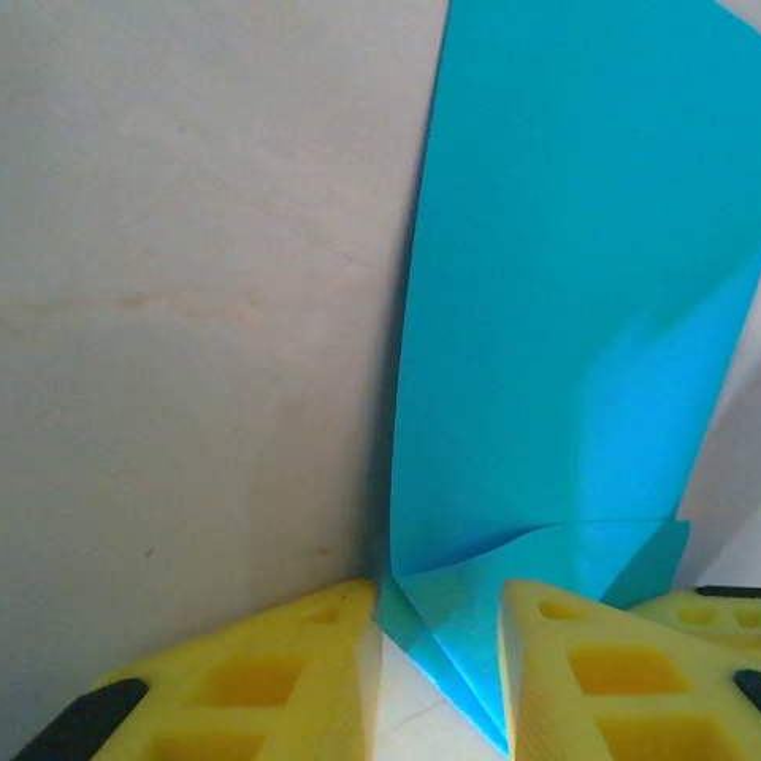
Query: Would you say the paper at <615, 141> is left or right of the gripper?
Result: right
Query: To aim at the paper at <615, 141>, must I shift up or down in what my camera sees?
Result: up
